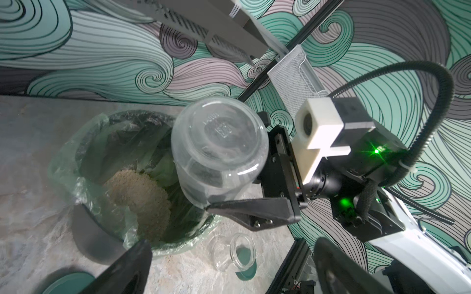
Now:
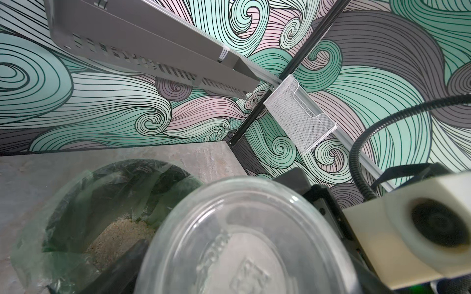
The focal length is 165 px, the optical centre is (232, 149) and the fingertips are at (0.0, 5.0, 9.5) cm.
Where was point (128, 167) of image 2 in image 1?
[140, 117]
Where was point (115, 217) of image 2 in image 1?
[121, 165]
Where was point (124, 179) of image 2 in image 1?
[135, 128]
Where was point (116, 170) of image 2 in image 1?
[129, 118]
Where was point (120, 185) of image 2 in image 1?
[131, 133]
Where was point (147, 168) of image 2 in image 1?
[157, 120]
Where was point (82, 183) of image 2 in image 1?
[99, 125]
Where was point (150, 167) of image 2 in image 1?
[160, 120]
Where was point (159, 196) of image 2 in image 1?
[164, 150]
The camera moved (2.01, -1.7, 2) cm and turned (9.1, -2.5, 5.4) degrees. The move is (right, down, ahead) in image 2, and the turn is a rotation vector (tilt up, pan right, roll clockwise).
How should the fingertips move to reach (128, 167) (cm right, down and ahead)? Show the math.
In image 1: (140, 117)
Lens distortion: small
With the camera's turn undone = (140, 117) rotated by (-9.1, 2.5, -5.4) degrees = (149, 152)
Shift in x = 149 - 128 = 21 px
Pixels from centre = 149 - 232 = -83 px
Depth = (focal length * move right - pixels from centre * move ahead) / shift = (165 * 2.01 - (-83) * 2) / 21 = (331.65 - (-166)) / 21 = 497.65 / 21 = 23.7 cm
Right of the camera ~ -15.0 cm
Down from the camera ~ 2.3 cm
Offset = (right, down, depth) - fingertips = (-15.0, 2.3, 23.7) - (0.0, 5.0, 9.5) = (-15.0, -2.7, 14.2) cm
If I closed now, would that point be between the fingertips? no
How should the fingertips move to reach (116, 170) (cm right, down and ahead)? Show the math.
In image 1: (129, 118)
Lens distortion: small
With the camera's turn undone = (129, 118) rotated by (-9.1, 2.5, -5.4) degrees = (139, 154)
Shift in x = 139 - 116 = 23 px
Pixels from centre = 139 - 232 = -93 px
Depth = (focal length * move right - pixels from centre * move ahead) / shift = (165 * 2.01 - (-93) * 2) / 23 = (331.65 - (-186)) / 23 = 517.65 / 23 = 22.5 cm
Right of the camera ~ -15.8 cm
Down from the camera ~ 2.7 cm
Offset = (right, down, depth) - fingertips = (-15.8, 2.7, 22.5) - (0.0, 5.0, 9.5) = (-15.8, -2.3, 13.0) cm
If I closed now, would that point be between the fingertips? no
